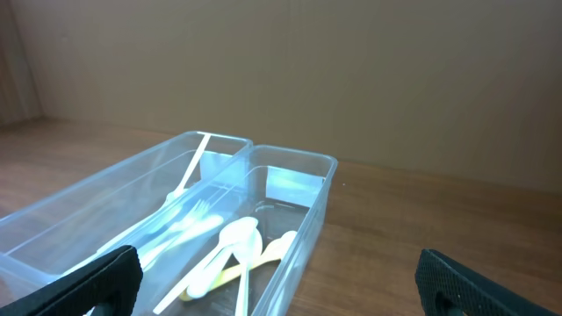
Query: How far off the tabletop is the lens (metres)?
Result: 0.265 m
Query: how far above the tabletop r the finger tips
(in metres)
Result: 0.194 m
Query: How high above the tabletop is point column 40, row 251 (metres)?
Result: 0.032 m
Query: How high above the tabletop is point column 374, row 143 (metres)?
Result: 0.047 m
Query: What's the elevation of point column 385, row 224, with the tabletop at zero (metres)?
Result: 0.000 m
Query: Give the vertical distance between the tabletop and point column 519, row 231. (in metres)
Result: 0.000 m
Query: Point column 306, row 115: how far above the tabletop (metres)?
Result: 0.093 m
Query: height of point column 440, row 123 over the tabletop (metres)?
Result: 0.105 m
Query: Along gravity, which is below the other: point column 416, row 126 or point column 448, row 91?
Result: Point column 416, row 126
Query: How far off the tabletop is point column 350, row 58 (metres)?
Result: 0.215 m
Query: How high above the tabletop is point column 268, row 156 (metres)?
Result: 0.084 m
